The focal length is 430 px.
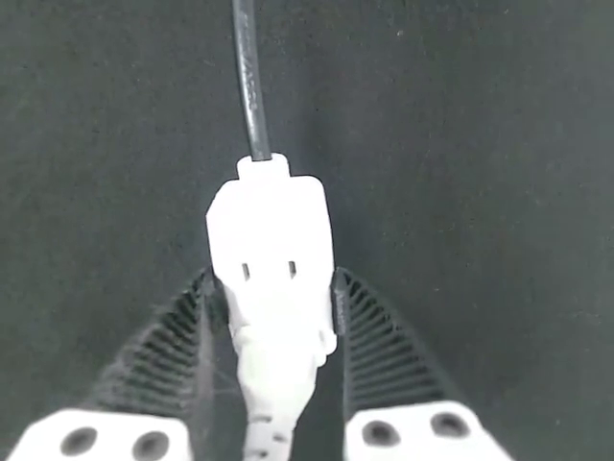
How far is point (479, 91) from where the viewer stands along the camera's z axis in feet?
0.561

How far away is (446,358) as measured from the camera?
0.567 ft

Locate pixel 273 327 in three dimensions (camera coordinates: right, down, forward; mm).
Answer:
(-8, 29, 120)

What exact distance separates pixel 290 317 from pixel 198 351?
0.102 feet

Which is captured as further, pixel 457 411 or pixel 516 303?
pixel 516 303

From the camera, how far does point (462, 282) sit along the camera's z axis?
173 millimetres

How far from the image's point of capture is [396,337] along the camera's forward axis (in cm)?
10.1

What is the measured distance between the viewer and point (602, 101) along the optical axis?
0.184 metres

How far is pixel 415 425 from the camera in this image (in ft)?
0.248

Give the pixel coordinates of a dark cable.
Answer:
(247, 78)

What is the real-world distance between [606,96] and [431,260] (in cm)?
10.5

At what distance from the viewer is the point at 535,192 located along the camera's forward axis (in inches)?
7.02

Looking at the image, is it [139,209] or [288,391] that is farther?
[139,209]

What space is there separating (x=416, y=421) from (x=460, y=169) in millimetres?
117

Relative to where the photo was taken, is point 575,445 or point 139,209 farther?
point 575,445

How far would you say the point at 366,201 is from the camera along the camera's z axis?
0.536 ft

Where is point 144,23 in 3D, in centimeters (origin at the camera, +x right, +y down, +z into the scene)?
(-5.6, -7.2, 15.6)

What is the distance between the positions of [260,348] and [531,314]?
0.400 ft
